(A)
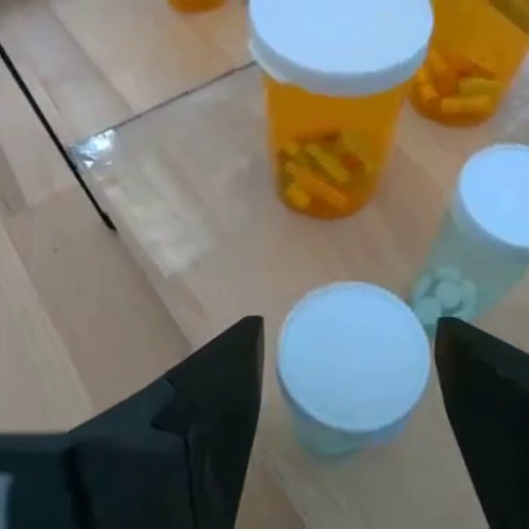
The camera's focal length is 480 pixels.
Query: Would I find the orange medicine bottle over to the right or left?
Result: Right
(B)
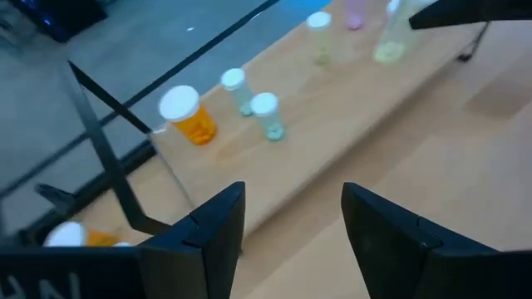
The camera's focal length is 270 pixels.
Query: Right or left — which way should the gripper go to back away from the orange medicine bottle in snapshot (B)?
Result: Right
